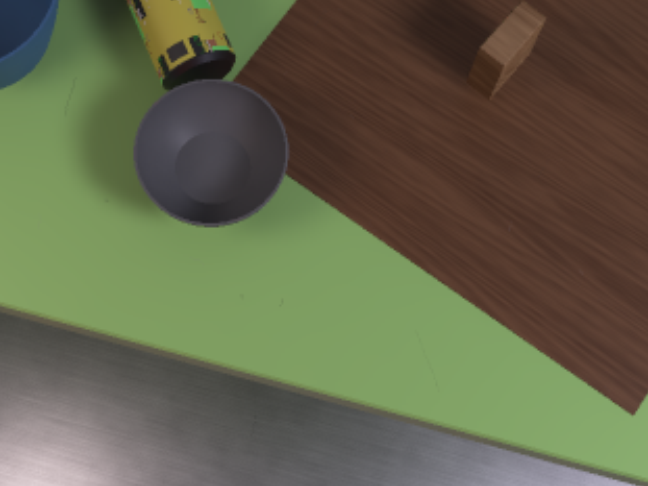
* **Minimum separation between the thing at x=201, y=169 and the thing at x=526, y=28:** 14cm
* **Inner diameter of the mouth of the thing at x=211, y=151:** 10cm
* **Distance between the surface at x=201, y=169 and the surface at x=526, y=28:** 23cm
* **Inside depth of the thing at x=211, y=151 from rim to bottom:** 3cm
